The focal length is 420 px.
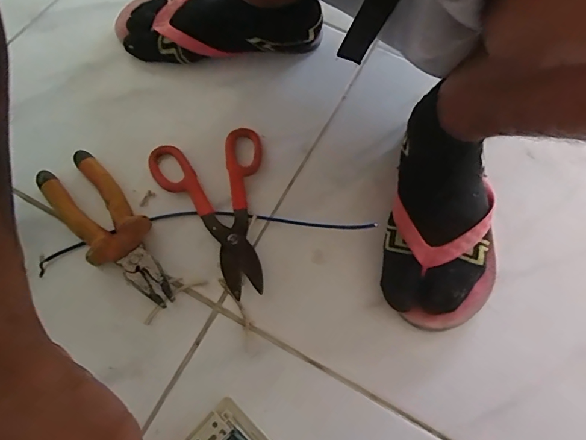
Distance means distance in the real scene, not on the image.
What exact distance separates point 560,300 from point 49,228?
20.24 inches

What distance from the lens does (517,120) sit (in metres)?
0.283

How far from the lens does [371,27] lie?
1.172 feet

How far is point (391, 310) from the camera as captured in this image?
417mm

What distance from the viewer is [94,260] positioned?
38.2cm

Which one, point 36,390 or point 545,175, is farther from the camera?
point 545,175

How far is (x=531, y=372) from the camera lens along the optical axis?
412mm

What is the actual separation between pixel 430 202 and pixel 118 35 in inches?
16.59

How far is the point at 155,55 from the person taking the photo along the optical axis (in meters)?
0.497

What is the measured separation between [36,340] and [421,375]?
334 millimetres

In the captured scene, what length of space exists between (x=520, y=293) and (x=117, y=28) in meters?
0.548

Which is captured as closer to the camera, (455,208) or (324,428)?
(324,428)

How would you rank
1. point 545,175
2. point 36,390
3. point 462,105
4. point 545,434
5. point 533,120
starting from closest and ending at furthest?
point 36,390 → point 533,120 → point 462,105 → point 545,434 → point 545,175

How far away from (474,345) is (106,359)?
0.346m

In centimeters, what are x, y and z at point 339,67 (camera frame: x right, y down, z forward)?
(6.0, -19.9, 54.9)

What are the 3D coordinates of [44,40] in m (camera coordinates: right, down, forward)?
(-0.308, -0.222, 0.493)

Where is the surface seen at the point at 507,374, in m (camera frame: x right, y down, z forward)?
(0.200, 0.145, 0.409)

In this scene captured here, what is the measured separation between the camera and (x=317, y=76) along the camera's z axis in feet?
1.772

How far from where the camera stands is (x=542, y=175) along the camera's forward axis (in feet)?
1.680

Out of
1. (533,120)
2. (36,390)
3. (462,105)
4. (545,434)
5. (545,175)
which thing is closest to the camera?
(36,390)

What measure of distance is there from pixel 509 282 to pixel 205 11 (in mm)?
451

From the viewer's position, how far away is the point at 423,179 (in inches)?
17.46
